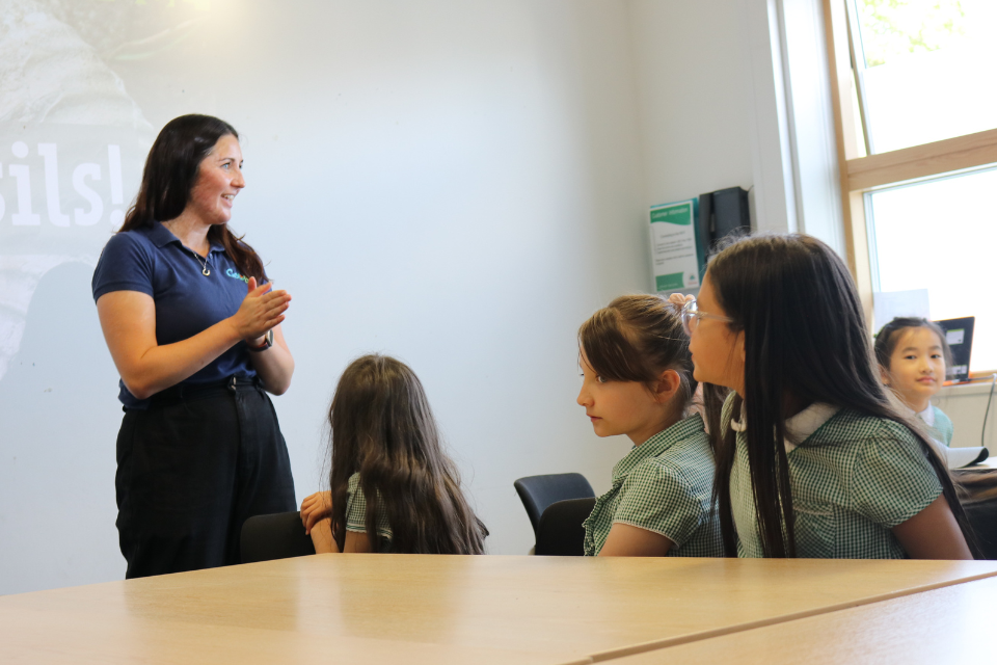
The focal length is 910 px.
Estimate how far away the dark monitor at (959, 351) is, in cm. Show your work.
Edges: (955, 318), (964, 380)
Physical size ~ 25.7 cm
Size in pixels = sqrt((964 - 955)**2 + (380 - 318)**2) = 63 px
Distance from the camera = focal length * physical size / size in pixels = 910 * 25.7 / 63 = 371.2 cm
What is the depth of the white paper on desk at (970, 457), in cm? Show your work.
Edges: (947, 458), (988, 455)
Physical size ~ 10.4 cm
Size in pixels = sqrt((988 - 947)**2 + (458 - 455)**2) = 41 px
Distance from the camera = focal length * physical size / size in pixels = 910 * 10.4 / 41 = 230.8 cm
